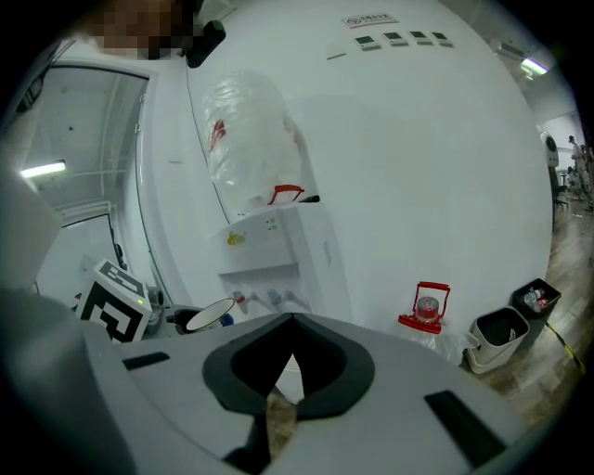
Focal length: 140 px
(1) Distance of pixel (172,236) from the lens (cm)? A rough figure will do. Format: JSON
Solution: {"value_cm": 59}
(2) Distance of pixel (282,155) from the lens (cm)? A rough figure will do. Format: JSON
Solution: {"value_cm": 30}
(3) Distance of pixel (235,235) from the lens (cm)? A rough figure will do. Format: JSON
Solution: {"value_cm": 27}
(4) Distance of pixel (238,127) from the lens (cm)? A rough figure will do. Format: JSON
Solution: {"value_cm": 26}
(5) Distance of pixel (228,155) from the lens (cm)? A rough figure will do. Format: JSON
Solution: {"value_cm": 28}
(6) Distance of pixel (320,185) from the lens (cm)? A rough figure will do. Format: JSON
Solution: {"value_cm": 45}
